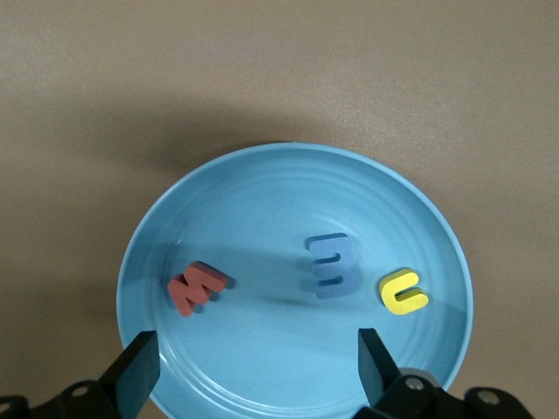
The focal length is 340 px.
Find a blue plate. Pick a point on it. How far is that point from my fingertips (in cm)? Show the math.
Where the fingertips would meet: pixel (259, 333), depth ≈ 16.4 cm
Blue plate: pixel (263, 187), depth ≈ 19.1 cm
Forward = object depth - fingertip depth = 19.1 - 16.4 = 2.7 cm
Right of the fingertips ≈ 0.1 cm
Down from the fingertips ≈ -7.3 cm
Distance = sqrt(forward^2 + right^2 + down^2) = sqrt(2.7^2 + 0.1^2 + (-7.3)^2) = 7.8 cm
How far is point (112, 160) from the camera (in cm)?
19.6
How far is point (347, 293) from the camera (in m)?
0.198
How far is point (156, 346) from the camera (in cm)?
14.8
